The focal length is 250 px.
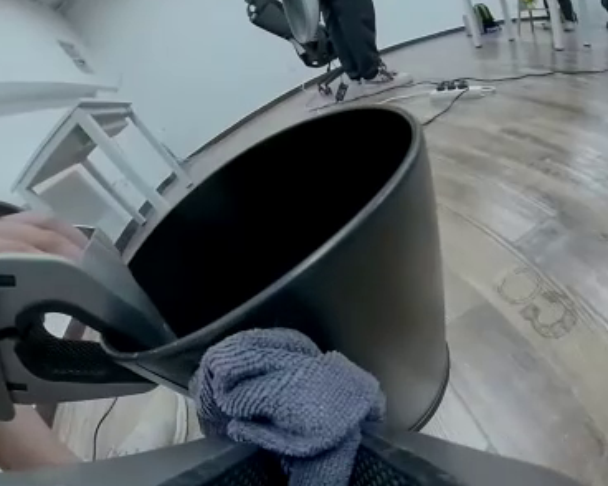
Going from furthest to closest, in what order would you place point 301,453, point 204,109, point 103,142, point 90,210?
point 204,109
point 90,210
point 103,142
point 301,453

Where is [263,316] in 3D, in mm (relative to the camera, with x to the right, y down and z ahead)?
(-17, 29, 97)

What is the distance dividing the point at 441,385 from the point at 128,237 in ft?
6.852

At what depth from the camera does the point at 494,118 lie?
1.978 ft

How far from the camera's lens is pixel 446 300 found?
11.40 inches

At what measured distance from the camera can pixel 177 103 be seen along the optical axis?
2.934 metres

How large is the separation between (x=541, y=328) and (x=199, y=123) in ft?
12.225

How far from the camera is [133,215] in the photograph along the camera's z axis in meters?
1.840

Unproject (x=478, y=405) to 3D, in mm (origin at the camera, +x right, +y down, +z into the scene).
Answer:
(177, 155, 182)

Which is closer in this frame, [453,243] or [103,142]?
[453,243]

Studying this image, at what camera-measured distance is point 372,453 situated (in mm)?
62

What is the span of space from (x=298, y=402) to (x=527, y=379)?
266mm

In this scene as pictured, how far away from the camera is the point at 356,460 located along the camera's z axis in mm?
68

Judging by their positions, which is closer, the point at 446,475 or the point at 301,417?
the point at 446,475

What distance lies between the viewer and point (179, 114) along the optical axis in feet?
9.845

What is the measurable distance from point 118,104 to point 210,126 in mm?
2013

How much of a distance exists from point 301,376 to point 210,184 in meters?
0.216

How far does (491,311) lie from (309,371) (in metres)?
0.284

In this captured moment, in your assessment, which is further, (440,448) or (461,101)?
(461,101)

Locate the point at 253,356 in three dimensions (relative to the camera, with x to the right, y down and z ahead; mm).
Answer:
(-18, 40, 81)

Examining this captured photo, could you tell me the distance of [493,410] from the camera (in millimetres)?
171

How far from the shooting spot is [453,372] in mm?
220

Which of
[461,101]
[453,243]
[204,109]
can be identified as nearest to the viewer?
[453,243]
